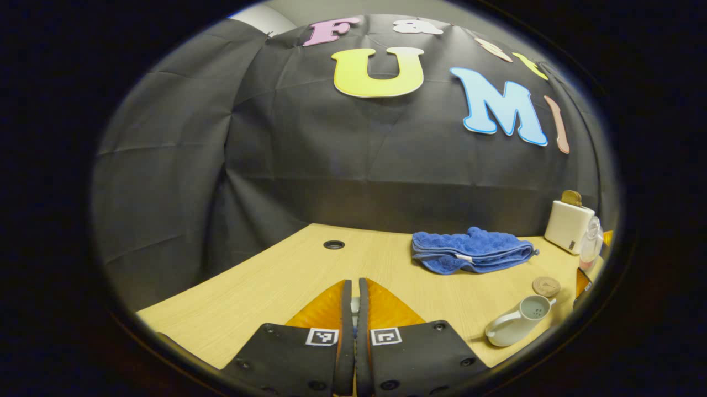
What's the depth to the point at column 431, row 91?
A) 0.101 m B) 0.424 m C) 0.872 m D) 0.207 m
Answer: B
Which is the closer of the two, the blue towel at column 469, row 251 or the point at column 357, row 152?
A) the point at column 357, row 152 B) the blue towel at column 469, row 251
Answer: B
Please tell me the depth of the point at column 237, row 290 as seen from the camera.
A) 0.111 m B) 0.237 m
Answer: B
